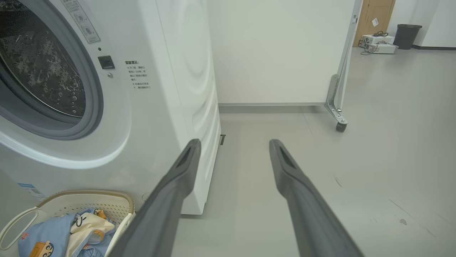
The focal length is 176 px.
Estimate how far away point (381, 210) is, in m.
0.52
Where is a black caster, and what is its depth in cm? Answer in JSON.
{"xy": [340, 127], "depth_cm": 83.6}
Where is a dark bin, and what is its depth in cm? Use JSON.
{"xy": [407, 36], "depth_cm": 199.3}
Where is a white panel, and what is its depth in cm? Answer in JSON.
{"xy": [278, 54], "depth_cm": 81.2}
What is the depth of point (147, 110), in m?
0.32
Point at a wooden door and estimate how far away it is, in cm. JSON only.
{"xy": [374, 18], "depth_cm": 215.3}
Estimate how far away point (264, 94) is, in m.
0.93
